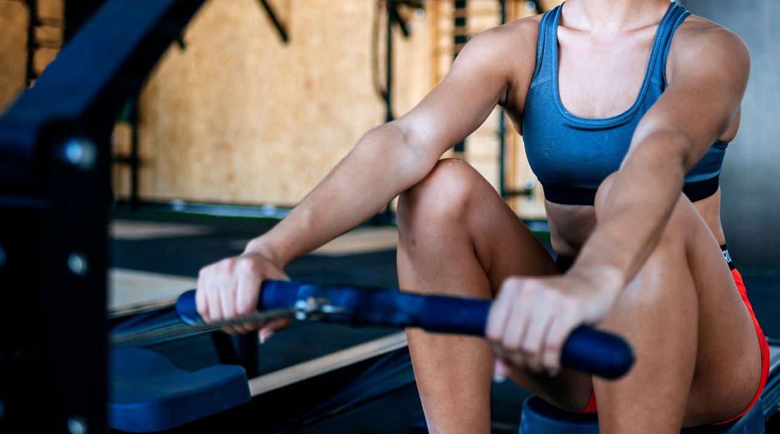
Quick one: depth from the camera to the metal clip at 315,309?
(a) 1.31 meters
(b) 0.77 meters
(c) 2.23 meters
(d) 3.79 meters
a
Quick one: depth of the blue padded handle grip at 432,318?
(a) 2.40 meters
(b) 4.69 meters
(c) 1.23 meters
c
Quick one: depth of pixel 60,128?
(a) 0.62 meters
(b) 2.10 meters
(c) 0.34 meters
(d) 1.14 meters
d
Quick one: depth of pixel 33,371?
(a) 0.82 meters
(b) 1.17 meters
b
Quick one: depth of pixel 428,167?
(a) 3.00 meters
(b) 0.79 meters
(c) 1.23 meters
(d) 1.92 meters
d
